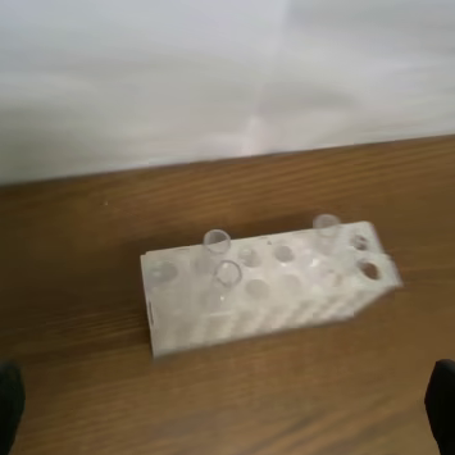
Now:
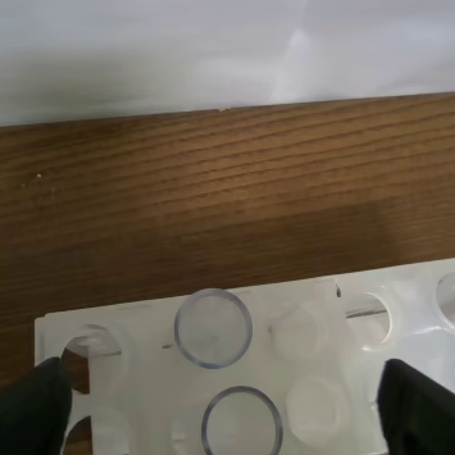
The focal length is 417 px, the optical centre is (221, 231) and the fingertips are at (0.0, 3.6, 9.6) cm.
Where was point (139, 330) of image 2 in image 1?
[184, 259]
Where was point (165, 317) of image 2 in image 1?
[194, 254]
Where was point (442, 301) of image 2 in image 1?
[317, 249]
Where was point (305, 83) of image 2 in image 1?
[261, 144]
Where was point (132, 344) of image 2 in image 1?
[182, 265]
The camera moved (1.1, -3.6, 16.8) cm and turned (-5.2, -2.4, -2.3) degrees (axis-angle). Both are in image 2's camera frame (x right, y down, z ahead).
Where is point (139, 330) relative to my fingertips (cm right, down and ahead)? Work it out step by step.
Match in image 1: (184, 259)
Lens distortion: small
Corrected for the turn = (184, 259) rotated by (5.2, 2.4, 2.3) degrees = (201, 220)
Parallax in y = 220 - 330 = -110 px
Pixels from centre = 220 - 231 = -11 px
Depth = (focal length * move down - pixels from centre * move ahead) / parallax = (417 * (-3.6) - (-11) * 16.8) / (-110) = (-1501.2 - (-184.8)) / (-110) = -1316.4 / (-110) = 12.0 cm
Right of the camera = (x - centre x) * depth / focal length = (139 - 221) * 12.0 / 417 = -2.4 cm
Down from the camera = (y - centre y) * depth / focal length = (330 - 231) * 12.0 / 417 = 2.8 cm
From the fingertips = (right, down, depth) - fingertips = (-2.4, 2.8, 12.0) - (0.0, 3.6, 9.6) = (-2.4, -0.8, 2.4) cm
Would the fingertips close on that exact spot? no
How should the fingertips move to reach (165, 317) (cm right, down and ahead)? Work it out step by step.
Match in image 1: (194, 254)
Lens distortion: small
Corrected for the turn = (194, 254) rotated by (5.2, 2.4, 2.3) degrees = (211, 215)
Parallax in y = 215 - 317 = -102 px
Pixels from centre = 215 - 231 = -16 px
Depth = (focal length * move down - pixels from centre * move ahead) / parallax = (417 * (-3.6) - (-16) * 16.8) / (-102) = (-1501.2 - (-268.8)) / (-102) = -1232.4 / (-102) = 12.1 cm
Right of the camera = (x - centre x) * depth / focal length = (165 - 221) * 12.1 / 417 = -1.6 cm
Down from the camera = (y - centre y) * depth / focal length = (317 - 231) * 12.1 / 417 = 2.5 cm
From the fingertips = (right, down, depth) - fingertips = (-1.6, 2.5, 12.1) - (0.0, 3.6, 9.6) = (-1.6, -1.1, 2.5) cm
Would the fingertips close on that exact spot? no
